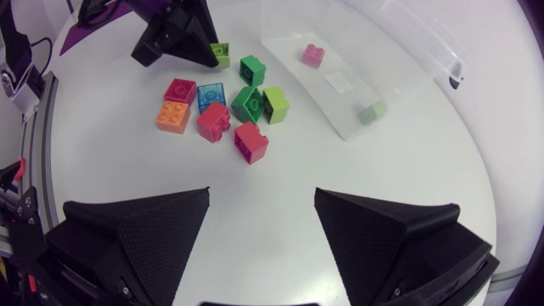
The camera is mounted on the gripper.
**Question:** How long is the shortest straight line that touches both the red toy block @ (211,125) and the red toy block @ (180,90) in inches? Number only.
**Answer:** 1.3

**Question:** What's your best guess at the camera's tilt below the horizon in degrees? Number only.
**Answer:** 65

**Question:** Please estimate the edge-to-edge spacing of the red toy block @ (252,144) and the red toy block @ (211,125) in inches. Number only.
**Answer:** 0.6

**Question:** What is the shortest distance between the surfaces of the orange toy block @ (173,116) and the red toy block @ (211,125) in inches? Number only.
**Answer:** 0.8

